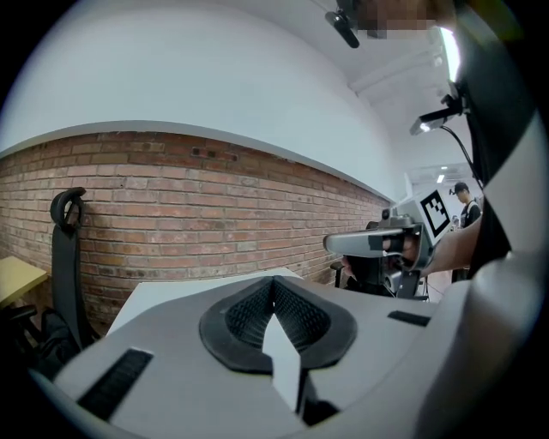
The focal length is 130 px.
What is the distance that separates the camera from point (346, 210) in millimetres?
1166

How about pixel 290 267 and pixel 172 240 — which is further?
pixel 290 267

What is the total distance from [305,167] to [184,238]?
2.730 feet

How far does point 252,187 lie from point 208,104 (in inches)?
17.17

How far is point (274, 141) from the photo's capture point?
22.31 inches

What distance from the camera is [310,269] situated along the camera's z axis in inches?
36.08

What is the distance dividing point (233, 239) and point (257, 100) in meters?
0.705

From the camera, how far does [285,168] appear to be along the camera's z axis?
2.513ft

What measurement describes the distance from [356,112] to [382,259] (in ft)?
5.816

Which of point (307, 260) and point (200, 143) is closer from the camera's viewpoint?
point (200, 143)

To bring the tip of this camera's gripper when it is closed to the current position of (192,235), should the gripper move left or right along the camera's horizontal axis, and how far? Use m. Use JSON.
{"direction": "left", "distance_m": 0.371}

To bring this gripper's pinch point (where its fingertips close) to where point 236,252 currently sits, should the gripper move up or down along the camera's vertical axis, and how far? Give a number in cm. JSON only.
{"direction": "down", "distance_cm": 12.5}

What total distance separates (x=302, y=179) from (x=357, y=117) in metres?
1.195

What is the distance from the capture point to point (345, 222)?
1153mm

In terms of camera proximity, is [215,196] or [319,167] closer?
[215,196]

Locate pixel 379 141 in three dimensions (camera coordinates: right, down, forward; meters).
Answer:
(1.656, -1.189, 1.538)

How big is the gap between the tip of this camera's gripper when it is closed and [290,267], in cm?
75.7

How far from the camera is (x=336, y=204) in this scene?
1.063m

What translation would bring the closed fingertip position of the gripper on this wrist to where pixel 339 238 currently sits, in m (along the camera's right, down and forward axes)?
(0.076, -0.025, 0.047)

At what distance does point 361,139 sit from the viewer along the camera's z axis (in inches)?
43.86

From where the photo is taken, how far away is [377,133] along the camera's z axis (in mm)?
1499

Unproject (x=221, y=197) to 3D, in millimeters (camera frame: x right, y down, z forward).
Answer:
(-248, -92, 583)

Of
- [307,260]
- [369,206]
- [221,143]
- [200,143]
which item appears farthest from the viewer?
[369,206]

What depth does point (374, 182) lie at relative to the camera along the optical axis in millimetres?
1274

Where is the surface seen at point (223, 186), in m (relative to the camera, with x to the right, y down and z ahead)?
(-0.242, -0.146, 0.585)

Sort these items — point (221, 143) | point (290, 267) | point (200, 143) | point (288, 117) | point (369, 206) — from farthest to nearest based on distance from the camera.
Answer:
point (369, 206) → point (290, 267) → point (288, 117) → point (221, 143) → point (200, 143)

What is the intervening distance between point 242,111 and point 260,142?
0.169 meters
